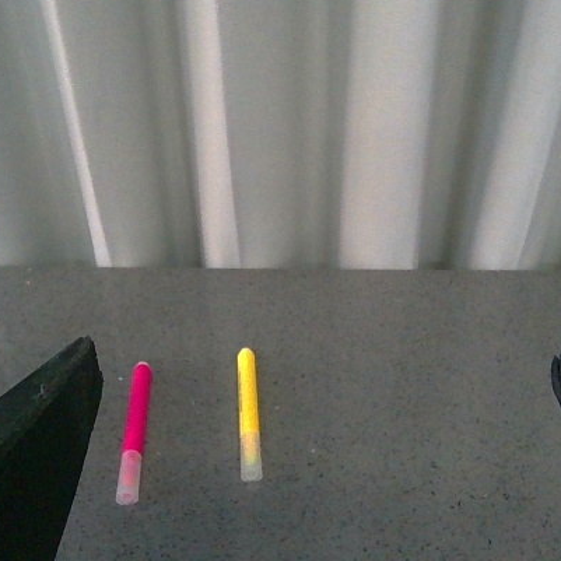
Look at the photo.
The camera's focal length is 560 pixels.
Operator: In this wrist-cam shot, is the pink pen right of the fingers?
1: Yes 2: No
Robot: 2
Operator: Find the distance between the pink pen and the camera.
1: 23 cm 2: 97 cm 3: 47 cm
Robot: 3
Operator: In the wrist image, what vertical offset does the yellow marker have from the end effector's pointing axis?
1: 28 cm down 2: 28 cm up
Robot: 1
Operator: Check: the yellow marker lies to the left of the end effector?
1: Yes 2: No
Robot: 1
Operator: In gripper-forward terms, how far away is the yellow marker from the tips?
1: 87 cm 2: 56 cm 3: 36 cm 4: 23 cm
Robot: 4
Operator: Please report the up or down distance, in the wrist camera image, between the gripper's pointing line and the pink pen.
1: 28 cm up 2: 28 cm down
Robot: 2
